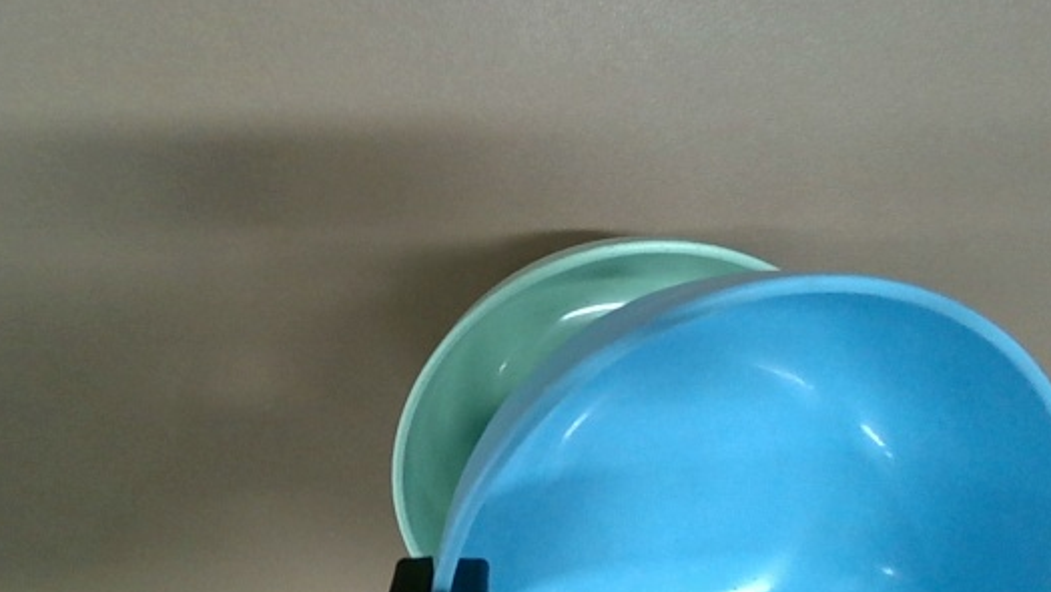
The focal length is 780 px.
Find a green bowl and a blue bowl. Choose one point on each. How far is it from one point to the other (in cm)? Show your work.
Green bowl: pixel (532, 312), depth ≈ 22.6 cm
Blue bowl: pixel (795, 492), depth ≈ 17.2 cm
Offset across the image ≈ 6.9 cm
Depth offset = 22.6 − 17.2 = 5.4 cm
Straight-line distance = √(offset across the image² + depth offset²) = √(6.9² + 5.4²) = 8.8 cm
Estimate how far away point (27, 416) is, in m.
0.258
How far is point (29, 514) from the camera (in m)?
0.271
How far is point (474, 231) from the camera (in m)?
0.242
